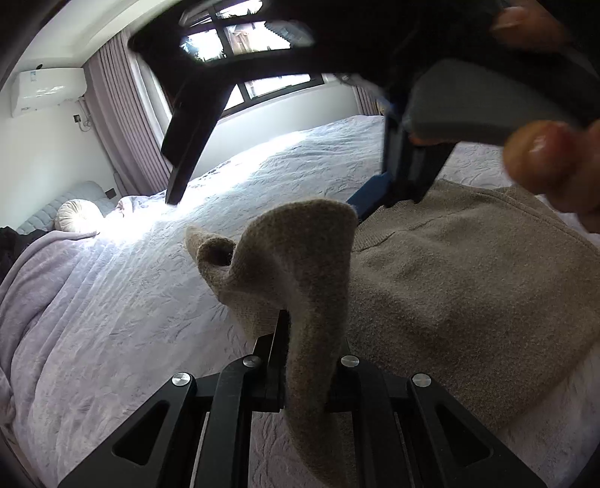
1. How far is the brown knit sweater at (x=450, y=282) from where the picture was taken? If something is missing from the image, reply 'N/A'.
147 millimeters.
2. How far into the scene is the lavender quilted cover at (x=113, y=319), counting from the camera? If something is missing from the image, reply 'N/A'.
326 millimeters.
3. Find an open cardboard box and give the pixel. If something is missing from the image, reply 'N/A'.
N/A
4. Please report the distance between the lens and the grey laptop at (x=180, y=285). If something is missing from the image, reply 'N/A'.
N/A
